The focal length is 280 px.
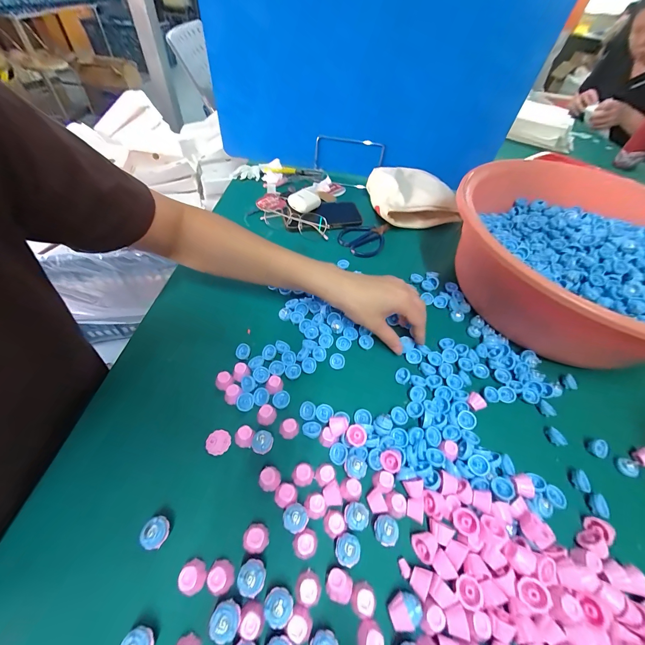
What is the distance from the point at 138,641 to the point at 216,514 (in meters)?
0.086

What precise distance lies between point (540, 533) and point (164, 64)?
262.8 cm

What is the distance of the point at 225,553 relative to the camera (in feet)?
0.765

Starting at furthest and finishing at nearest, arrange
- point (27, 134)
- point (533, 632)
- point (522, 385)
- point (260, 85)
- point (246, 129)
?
point (246, 129)
point (260, 85)
point (522, 385)
point (533, 632)
point (27, 134)

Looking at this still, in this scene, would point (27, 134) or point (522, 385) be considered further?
point (522, 385)

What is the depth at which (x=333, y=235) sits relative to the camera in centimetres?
51.4

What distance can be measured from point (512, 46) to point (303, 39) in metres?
0.355

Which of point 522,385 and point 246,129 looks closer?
point 522,385

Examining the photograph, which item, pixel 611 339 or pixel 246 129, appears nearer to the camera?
pixel 611 339

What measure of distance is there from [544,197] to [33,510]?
0.799 m

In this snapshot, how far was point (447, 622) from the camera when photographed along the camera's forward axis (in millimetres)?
212

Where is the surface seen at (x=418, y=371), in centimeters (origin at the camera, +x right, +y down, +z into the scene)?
(12.2, 6.2, 35.6)

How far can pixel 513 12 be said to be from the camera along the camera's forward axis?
406 millimetres

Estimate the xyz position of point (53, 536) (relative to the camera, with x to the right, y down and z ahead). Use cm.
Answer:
(-24.9, 19.8, 26.0)

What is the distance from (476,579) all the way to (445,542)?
30 mm

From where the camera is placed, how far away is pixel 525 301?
1.056 feet

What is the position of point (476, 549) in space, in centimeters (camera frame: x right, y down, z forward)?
(13.1, 19.4, 24.0)

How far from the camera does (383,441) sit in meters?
0.290

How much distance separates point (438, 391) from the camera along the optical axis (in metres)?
0.334

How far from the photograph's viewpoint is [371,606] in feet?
0.693

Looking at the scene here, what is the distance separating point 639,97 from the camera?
3.994ft

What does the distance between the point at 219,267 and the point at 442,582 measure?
368 mm

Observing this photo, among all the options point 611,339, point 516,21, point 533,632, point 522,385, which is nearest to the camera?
point 533,632
